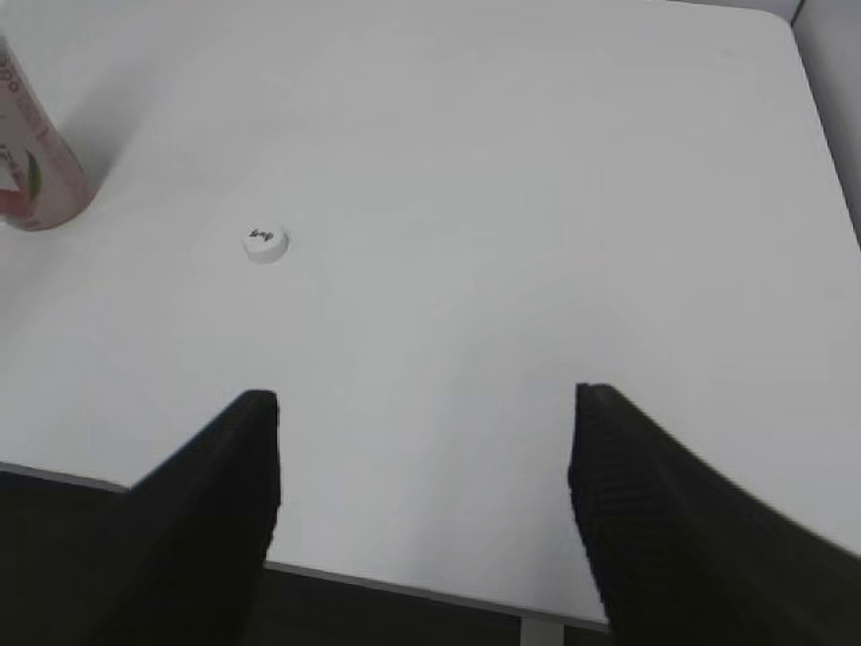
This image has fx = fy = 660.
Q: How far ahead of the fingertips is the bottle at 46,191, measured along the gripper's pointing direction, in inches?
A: around 13.3 inches
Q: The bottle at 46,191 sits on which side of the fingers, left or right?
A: left
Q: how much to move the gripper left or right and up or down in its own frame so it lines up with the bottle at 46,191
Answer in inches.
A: left by 9.7 inches and down by 1.8 inches
